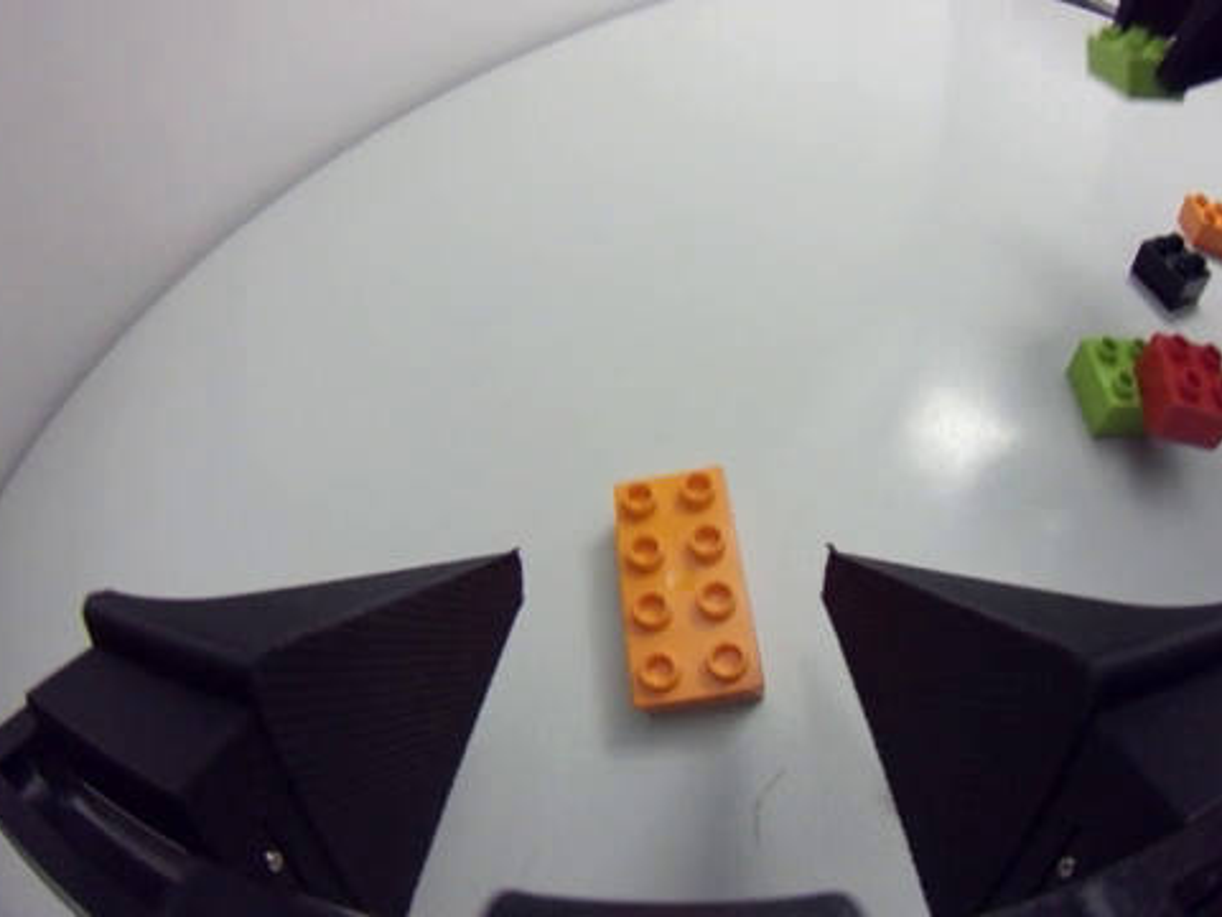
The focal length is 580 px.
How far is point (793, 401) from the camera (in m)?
0.194
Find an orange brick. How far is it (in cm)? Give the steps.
Position in the image: (686, 607)
Edge pixels: (621, 601), (744, 581)
Apparent size = √((744 − 621)² + (601 − 581)²) = 125 px
Real size ≈ 3.1 cm
Depth = focal length × real size ÷ apparent size = 580 × 3.1 ÷ 125 = 14.4 cm
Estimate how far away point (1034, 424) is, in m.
0.173
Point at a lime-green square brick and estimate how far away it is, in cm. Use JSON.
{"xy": [1106, 355], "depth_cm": 15.8}
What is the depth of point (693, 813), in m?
0.121
